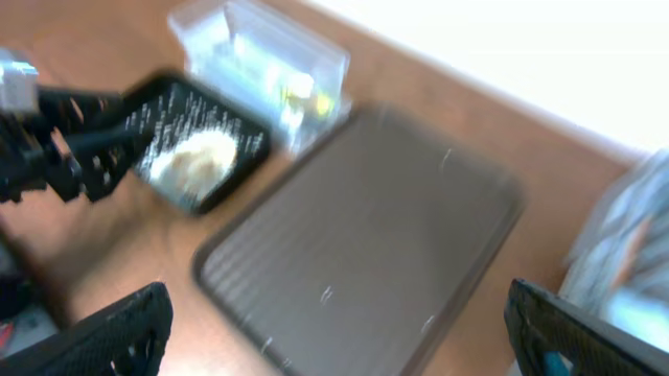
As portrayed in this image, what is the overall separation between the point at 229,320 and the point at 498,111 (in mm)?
534

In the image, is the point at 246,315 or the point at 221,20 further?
the point at 221,20

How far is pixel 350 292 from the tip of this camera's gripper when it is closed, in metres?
0.341

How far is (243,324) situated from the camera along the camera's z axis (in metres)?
0.402

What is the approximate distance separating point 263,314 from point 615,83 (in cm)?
57.8

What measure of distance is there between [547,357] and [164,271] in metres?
0.453

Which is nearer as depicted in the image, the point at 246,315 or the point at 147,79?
the point at 246,315

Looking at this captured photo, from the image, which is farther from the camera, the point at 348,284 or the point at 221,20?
the point at 221,20

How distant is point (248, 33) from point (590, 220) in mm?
643

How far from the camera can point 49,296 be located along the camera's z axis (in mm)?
424

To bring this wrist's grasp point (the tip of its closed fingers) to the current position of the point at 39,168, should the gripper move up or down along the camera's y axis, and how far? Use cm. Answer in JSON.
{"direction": "up", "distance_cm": 5.1}

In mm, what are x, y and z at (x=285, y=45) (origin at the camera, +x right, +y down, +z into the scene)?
(-79, -246, 590)

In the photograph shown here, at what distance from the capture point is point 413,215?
0.475m

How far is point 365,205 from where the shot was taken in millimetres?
485

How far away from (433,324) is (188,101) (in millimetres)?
530

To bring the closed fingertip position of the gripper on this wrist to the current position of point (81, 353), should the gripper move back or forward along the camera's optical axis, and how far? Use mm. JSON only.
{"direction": "back", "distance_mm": 31}

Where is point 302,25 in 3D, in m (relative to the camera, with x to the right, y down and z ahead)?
(-0.062, -0.347, 0.729)

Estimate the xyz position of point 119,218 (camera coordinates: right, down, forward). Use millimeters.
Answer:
(-303, 46, 482)

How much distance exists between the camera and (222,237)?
46.3 centimetres

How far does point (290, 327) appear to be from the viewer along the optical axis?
0.400 m

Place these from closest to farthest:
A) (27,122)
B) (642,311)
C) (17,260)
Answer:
1. (27,122)
2. (642,311)
3. (17,260)

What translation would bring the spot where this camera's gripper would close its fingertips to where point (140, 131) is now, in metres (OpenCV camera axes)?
(-0.192, -0.091, 0.244)

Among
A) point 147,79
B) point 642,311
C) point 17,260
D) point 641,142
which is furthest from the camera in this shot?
point 147,79

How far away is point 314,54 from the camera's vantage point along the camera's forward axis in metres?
0.553

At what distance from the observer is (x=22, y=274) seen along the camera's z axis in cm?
42.2

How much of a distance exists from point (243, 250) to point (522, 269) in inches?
14.37

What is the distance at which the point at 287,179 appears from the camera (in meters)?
0.512
